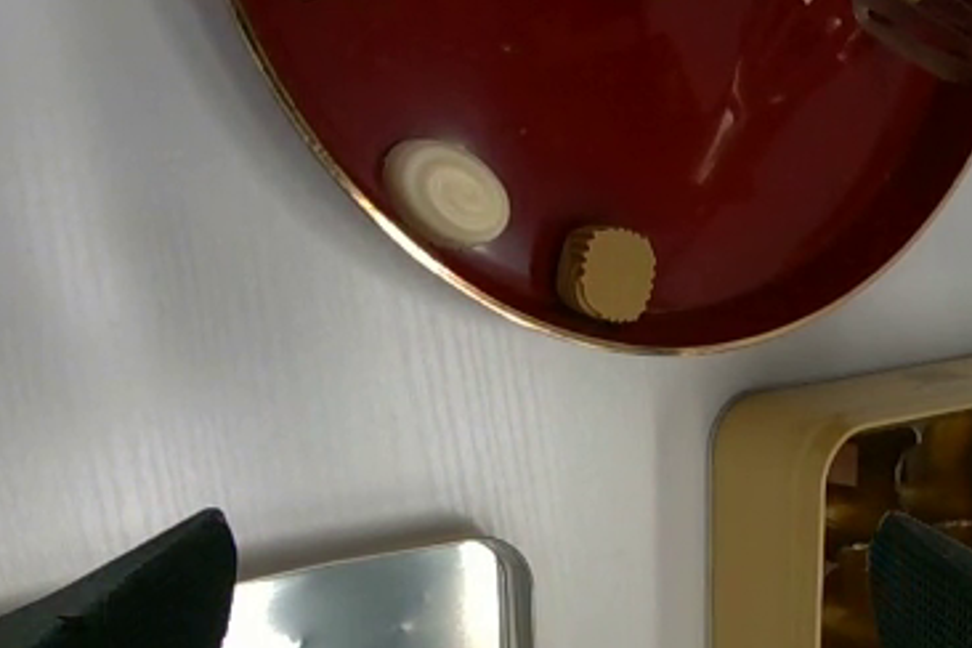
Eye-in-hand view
Input: For a vector drawn from the cream swirl round at (447, 189) to the tan ridged round at (609, 274) in image coordinates, does its horizontal component point left or right?
Output: right
Input: Viewed from the camera, which direction does the cream swirl round at (447, 189) move if it trades places with the tan ridged round at (609, 274): left or right?
Output: right
